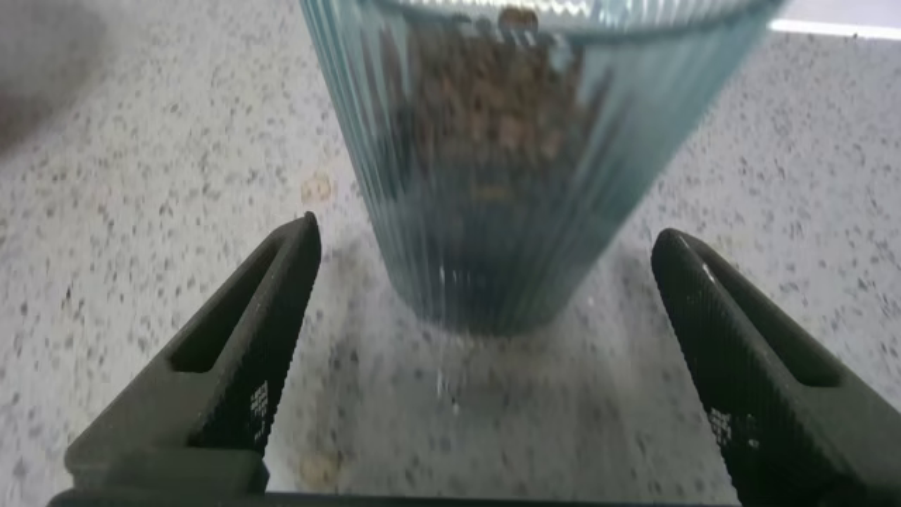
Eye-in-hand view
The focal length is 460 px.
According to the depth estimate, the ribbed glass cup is 7cm from the camera.
